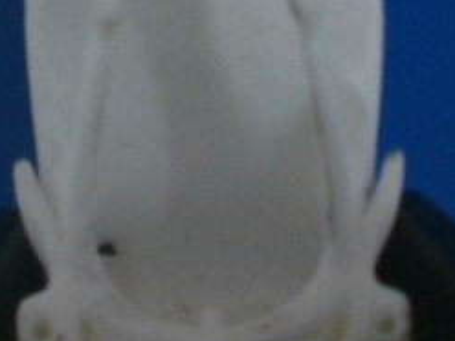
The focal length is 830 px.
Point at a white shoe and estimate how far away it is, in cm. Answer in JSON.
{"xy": [210, 219], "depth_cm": 12.0}
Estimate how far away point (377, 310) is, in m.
0.109
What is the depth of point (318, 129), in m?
0.123
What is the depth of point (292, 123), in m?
0.121
